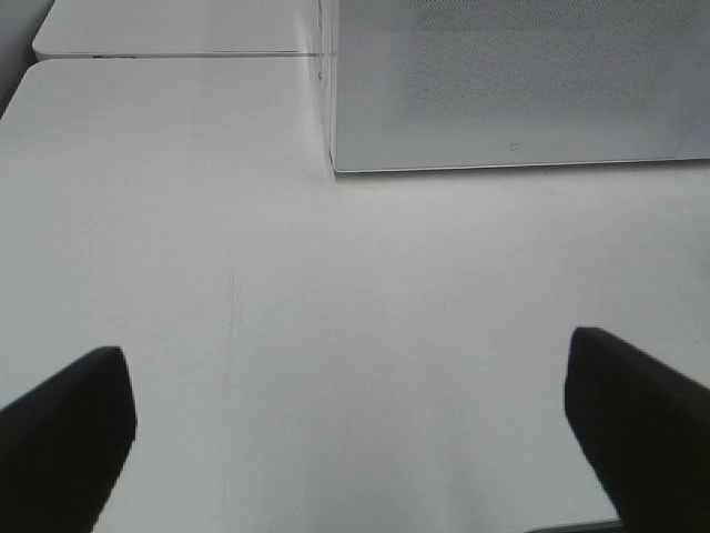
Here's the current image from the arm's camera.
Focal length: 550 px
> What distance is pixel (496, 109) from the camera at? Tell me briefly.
From the lens, pixel (496, 109) is about 497 mm away.
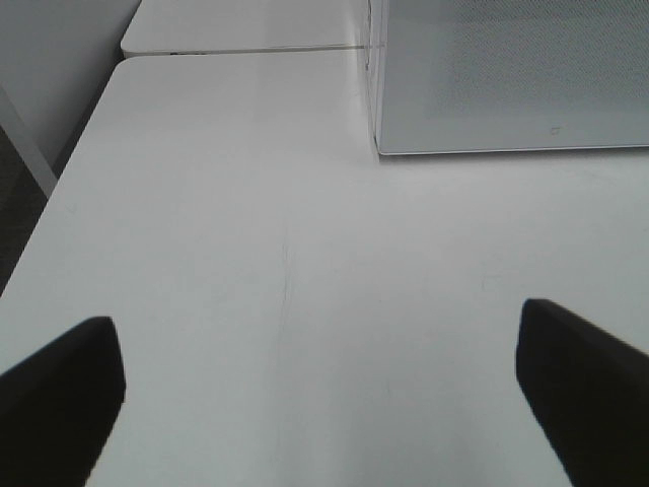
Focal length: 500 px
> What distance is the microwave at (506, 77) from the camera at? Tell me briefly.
From the lens, the microwave at (506, 77) is about 458 mm away.
